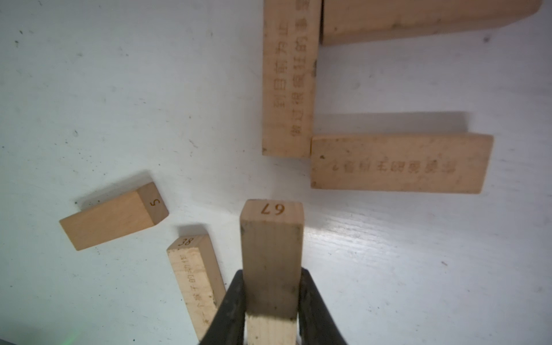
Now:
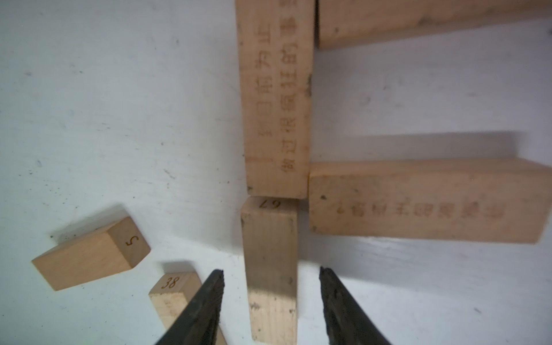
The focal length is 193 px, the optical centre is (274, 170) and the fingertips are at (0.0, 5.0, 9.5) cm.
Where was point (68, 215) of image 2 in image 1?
[96, 182]
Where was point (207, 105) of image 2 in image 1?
[231, 85]
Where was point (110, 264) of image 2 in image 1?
[135, 221]
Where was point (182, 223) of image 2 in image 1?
[200, 188]
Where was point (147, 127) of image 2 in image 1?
[179, 103]
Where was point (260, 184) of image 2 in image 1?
[273, 146]
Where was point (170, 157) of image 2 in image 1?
[195, 129]
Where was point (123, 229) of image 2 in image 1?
[148, 191]
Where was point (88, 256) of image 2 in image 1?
[116, 214]
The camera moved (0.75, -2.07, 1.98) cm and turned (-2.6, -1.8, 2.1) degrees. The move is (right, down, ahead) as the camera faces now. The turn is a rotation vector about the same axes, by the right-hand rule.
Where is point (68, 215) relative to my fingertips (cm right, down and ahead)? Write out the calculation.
In image 1: (96, 182)
Lens distortion: small
Without the rotation = (96, 182) rotated by (2.6, 1.8, -2.1) degrees = (108, 179)
Parallax in x = 108 - 68 = 40 px
Pixels from centre = 108 - 274 = -166 px
Depth = (focal length · move right - pixels from centre · move ahead) / parallax = (193 · 0.75 - (-166) · 1.98) / 40 = (144.75 - (-328.68)) / 40 = 473.43 / 40 = 11.8 cm
Right of the camera ≈ -12.6 cm
Down from the camera ≈ 2.6 cm
Offset = (right, down, depth) - fingertips = (-12.6, 2.6, 11.8) - (0.0, 5.0, 9.5) = (-12.6, -2.4, 2.3) cm
If I closed now, would that point be between the fingertips? no
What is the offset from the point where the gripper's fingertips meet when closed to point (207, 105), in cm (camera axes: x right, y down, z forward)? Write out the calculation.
In image 1: (231, 85)
Lens distortion: small
Without the rotation = (231, 85) rotated by (2.6, 1.8, -2.1) degrees = (233, 77)
Parallax in y = 77 - 105 = -28 px
Pixels from centre = 77 - 170 = -93 px
Depth = (focal length · move down - pixels from centre · move ahead) / parallax = (193 · (-2.07) - (-93) · 1.98) / (-28) = (-399.51 - (-184.14)) / (-28) = -215.37 / (-28) = 7.7 cm
Right of the camera ≈ -2.6 cm
Down from the camera ≈ -2.4 cm
Offset = (right, down, depth) - fingertips = (-2.6, -2.4, 7.7) - (0.0, 5.0, 9.5) = (-2.6, -7.4, -1.8) cm
If I closed now, would that point be between the fingertips? no
